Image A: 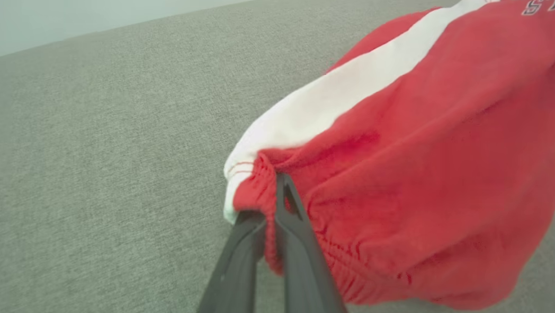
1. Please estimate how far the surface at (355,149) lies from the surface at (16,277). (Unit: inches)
About 7.7 inches.
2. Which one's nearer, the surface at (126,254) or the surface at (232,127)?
The surface at (126,254).
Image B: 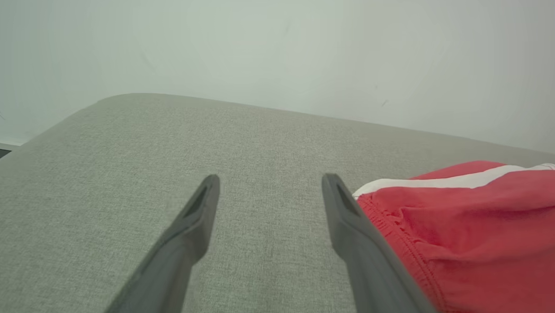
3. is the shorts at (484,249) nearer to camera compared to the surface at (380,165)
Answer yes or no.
Yes.
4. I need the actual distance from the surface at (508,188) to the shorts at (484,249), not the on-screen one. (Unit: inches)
About 3.3 inches.
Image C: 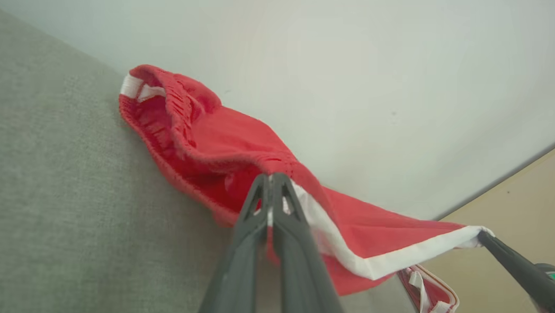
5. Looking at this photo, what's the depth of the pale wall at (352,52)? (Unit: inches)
About 21.2 inches.
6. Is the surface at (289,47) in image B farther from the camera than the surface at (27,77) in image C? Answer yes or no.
Yes.
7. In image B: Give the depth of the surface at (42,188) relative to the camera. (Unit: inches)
About 9.2 inches.
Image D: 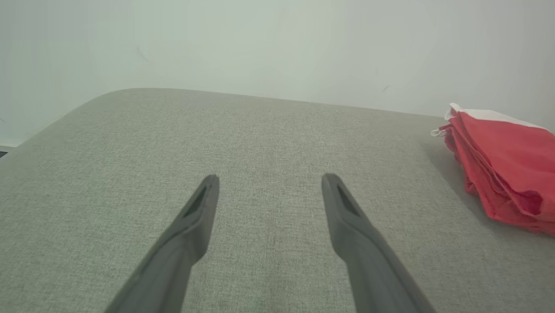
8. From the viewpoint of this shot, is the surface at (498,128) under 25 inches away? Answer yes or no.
Yes.
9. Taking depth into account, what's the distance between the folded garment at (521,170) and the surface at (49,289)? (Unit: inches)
About 16.6 inches.
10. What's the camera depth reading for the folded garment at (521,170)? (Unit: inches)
About 10.0 inches.
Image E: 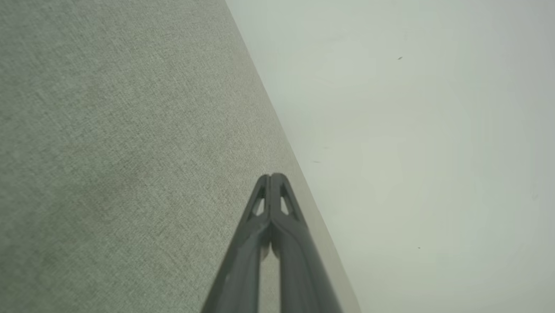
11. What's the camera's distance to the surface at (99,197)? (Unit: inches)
About 5.4 inches.
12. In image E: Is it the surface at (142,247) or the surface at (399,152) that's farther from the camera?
The surface at (399,152).
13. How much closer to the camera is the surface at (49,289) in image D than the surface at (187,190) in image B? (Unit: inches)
3.6 inches.
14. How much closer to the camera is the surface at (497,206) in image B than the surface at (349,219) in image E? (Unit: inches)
19.0 inches.
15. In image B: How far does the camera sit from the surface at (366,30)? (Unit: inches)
About 23.2 inches.
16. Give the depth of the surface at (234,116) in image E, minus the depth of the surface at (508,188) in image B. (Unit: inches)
4.0 inches.
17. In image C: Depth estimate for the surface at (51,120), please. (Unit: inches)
About 6.3 inches.
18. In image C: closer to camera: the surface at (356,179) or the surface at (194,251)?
The surface at (194,251).
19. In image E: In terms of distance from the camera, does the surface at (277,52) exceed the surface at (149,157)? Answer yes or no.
Yes.
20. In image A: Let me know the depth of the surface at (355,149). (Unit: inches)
About 5.4 inches.
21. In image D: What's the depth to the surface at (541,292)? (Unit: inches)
About 7.6 inches.
